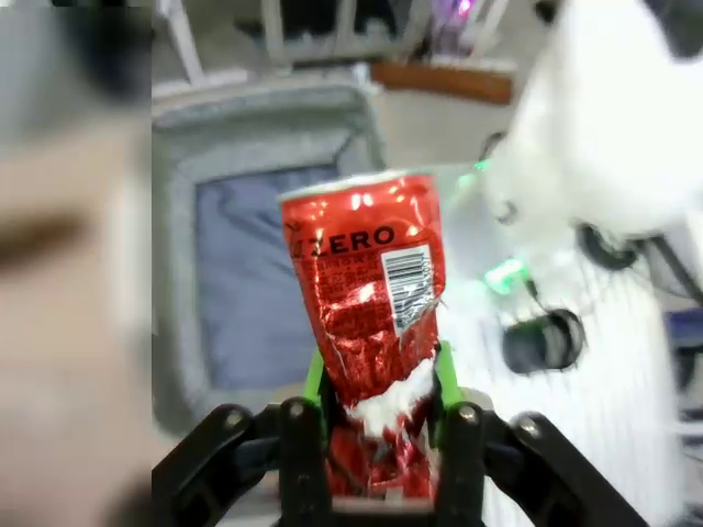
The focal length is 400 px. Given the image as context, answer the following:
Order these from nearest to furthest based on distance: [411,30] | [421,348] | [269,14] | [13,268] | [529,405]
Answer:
[421,348] < [13,268] < [529,405] < [269,14] < [411,30]

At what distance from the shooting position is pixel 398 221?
4.26 inches

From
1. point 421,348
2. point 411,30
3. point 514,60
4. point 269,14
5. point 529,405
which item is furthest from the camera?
point 514,60

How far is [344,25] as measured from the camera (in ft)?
4.38

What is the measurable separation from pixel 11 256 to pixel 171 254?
0.791ft

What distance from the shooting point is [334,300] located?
112 millimetres

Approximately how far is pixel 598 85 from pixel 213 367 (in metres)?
0.40

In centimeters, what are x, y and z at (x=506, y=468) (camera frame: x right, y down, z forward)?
(4.4, 5.6, 9.7)

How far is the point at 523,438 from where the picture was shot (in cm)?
9.3

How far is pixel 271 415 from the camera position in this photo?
108mm

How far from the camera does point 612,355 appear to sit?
0.53 metres

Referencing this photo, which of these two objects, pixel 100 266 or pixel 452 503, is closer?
pixel 452 503

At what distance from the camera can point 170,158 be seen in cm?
37.7

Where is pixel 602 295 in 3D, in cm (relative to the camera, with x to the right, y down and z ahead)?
(40.5, 4.3, 55.4)

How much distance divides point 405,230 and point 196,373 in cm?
30.7

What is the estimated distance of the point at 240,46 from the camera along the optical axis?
4.938 ft

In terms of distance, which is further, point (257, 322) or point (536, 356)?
point (536, 356)

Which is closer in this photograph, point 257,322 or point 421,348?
point 421,348

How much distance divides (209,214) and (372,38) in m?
1.37

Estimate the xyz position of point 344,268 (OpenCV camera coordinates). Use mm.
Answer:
(-2, 0, 110)

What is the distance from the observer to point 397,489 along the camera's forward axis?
0.390ft

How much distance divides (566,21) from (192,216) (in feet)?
1.31

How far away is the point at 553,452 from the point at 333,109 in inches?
13.95
